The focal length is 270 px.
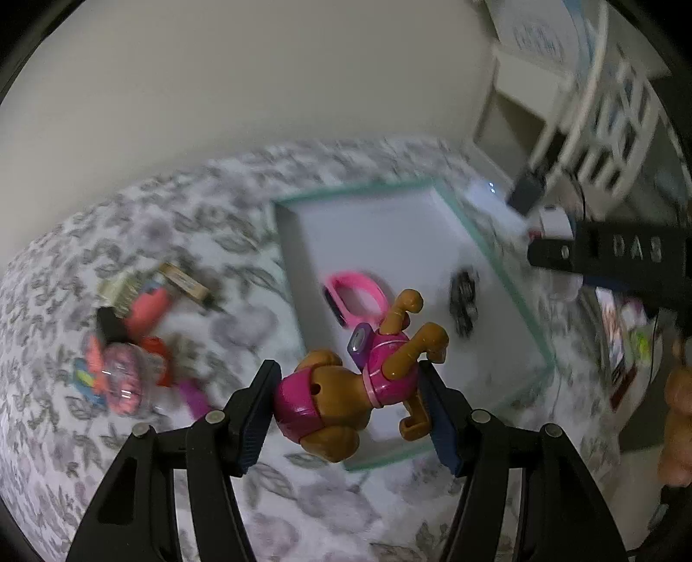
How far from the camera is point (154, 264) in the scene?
272 mm

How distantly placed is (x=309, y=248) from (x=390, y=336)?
0.206m

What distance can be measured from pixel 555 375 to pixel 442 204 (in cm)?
26.8

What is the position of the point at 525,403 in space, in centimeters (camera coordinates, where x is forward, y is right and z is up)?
(21.0, 18.4, -10.9)

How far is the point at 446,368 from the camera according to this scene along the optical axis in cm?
22.8

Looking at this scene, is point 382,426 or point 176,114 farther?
point 176,114

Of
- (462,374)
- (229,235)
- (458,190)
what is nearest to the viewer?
(462,374)

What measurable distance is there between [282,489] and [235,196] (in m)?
0.358

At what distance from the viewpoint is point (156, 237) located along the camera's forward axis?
294 mm

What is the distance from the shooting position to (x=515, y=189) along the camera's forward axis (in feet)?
0.987

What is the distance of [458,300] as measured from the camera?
0.235 meters

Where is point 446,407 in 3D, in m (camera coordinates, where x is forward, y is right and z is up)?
(0.076, 0.033, -0.036)

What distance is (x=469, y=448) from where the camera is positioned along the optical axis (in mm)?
63

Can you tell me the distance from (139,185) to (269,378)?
512 mm

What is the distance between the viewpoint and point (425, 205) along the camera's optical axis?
34.5 cm

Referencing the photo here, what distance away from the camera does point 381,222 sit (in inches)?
12.53

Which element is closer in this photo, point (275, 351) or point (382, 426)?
point (382, 426)

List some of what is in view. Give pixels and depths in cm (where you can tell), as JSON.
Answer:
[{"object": "brown toy dog", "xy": [346, 389], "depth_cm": 9.2}, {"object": "pink band", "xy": [359, 298]}, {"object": "leaf-patterned tabletop", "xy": [130, 216], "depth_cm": 31.8}, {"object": "white tray", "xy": [389, 225], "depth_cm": 31.7}, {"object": "small dark toy", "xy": [463, 303], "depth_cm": 23.1}]
